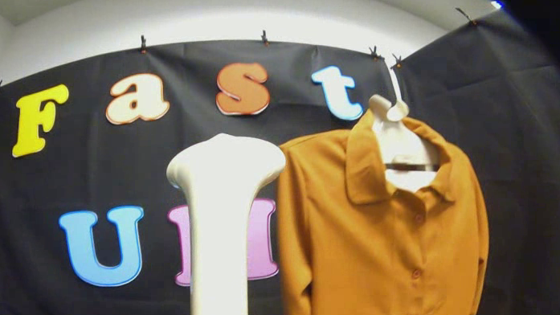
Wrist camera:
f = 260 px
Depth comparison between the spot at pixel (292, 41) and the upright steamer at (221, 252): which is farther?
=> the spot at pixel (292, 41)
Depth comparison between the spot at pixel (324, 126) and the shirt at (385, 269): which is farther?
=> the spot at pixel (324, 126)
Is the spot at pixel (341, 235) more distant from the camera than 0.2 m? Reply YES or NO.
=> YES
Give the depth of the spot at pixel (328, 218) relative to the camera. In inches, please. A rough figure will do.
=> approximately 14 in
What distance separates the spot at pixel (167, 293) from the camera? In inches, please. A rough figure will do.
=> approximately 28 in
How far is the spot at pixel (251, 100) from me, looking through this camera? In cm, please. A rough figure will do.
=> approximately 98 cm
